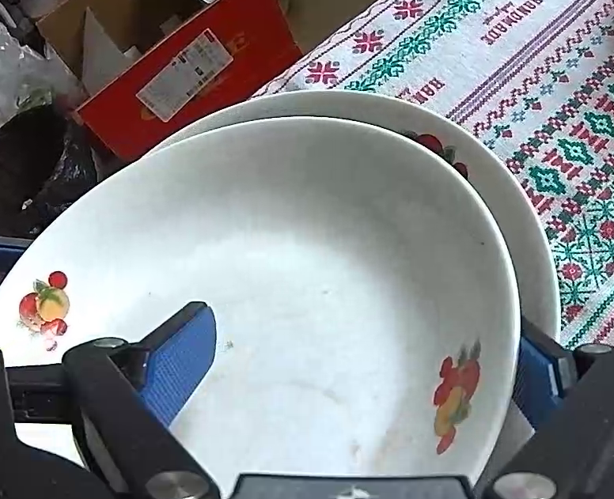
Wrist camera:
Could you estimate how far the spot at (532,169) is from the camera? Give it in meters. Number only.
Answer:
0.210
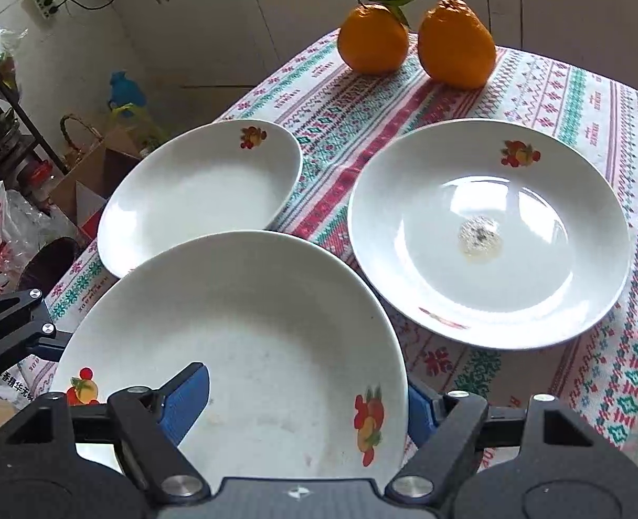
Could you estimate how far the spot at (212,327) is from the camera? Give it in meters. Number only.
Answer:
0.175
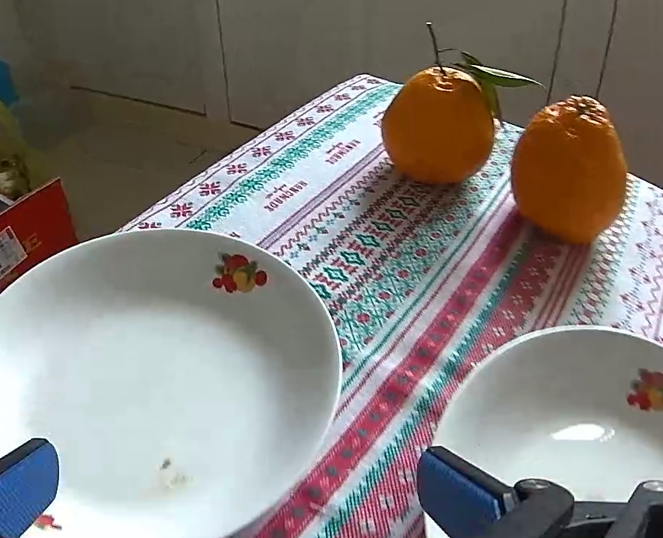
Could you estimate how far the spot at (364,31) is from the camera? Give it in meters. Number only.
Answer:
1.055
